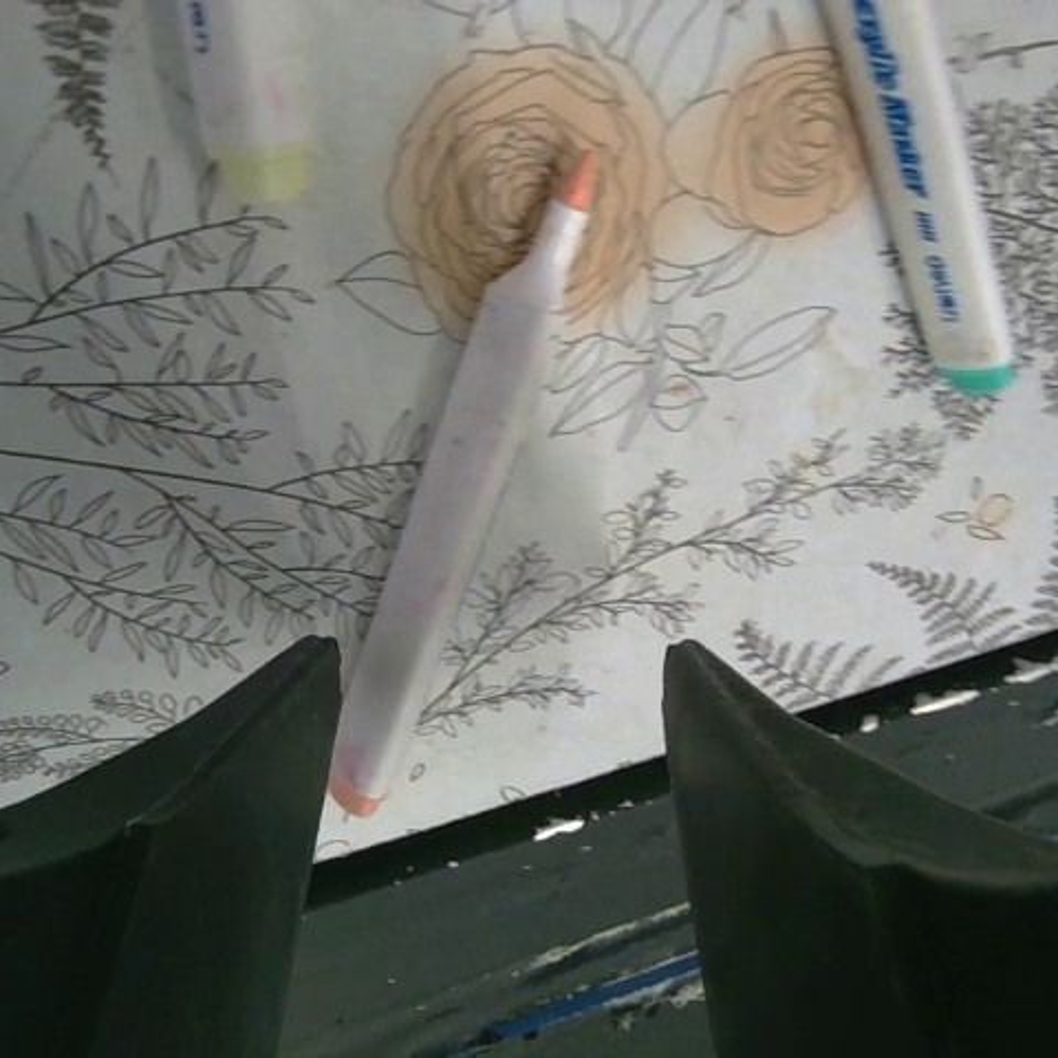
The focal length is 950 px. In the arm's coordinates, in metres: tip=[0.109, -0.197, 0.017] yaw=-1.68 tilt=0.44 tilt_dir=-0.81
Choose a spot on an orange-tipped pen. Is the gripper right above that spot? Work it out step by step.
Orange-tipped pen: at (457, 508)
Spot straight below the gripper: (472, 605)
Gap right in the picture ≈ -0.003 m
Gap up in the picture ≈ 0.020 m
Picture right, in the arm's axes = (cos(yaw), sin(yaw)) = (cos(-1.68), sin(-1.68)) = (-0.109, -0.994)
Picture up, in the arm's axes = (-sin(yaw), cos(yaw)) = (0.994, -0.109)
Move = gap right × picture right + gap up × picture up = -0.003 × (-0.109, -0.994) + 0.020 × (0.994, -0.109) = (0.020, 0.001) m
Goal = tip + move = (0.109, -0.197) + (0.020, 0.001) = (0.129, -0.196) m
Length of the move = √(0.020² + 0.001²) = 0.02002 m
Lined up (within 0.02 m)? 0.02002 ≥ 0.02, so no
